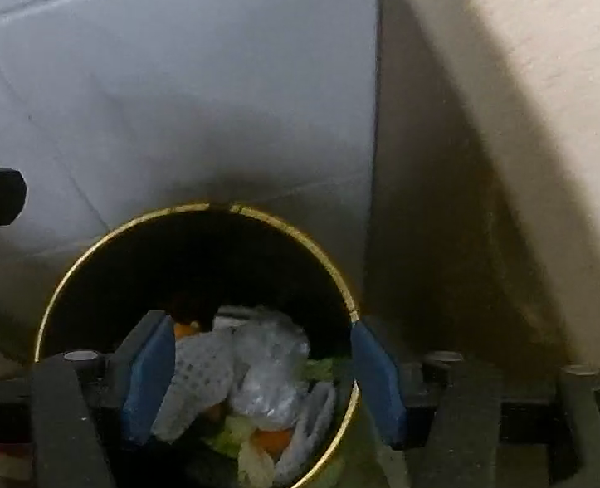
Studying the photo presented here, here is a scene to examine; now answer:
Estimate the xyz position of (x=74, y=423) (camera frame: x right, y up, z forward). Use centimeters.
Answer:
(-2.9, -2.4, 7.5)

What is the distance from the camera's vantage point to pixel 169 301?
53.8cm

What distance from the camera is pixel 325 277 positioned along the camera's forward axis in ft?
1.360

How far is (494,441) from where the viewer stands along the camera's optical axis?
0.073 meters

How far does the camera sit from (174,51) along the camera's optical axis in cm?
33.8

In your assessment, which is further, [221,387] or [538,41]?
[221,387]

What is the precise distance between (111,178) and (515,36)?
0.339 metres

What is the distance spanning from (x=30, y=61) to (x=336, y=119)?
213 millimetres

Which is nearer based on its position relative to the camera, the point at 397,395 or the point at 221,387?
the point at 397,395

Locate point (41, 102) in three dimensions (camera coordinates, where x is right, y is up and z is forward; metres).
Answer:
(-0.156, 0.083, 0.345)

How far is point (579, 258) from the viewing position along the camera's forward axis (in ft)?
0.457

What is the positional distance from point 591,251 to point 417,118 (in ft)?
0.727

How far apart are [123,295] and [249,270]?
0.106 metres

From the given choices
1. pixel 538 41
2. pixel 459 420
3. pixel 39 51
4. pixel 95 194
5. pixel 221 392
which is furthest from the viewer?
pixel 221 392

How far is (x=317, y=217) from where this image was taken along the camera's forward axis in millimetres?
551

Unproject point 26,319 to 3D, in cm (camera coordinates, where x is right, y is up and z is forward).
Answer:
(-27.6, -8.1, 58.7)

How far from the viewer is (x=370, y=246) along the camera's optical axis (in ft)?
2.000

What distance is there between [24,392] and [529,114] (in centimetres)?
12.8

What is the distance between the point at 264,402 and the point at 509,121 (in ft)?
1.220

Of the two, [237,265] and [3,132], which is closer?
[3,132]

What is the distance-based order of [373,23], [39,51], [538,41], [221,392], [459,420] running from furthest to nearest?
[221,392] → [373,23] → [39,51] → [538,41] → [459,420]

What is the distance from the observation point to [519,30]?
150mm

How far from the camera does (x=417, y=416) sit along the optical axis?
92 mm
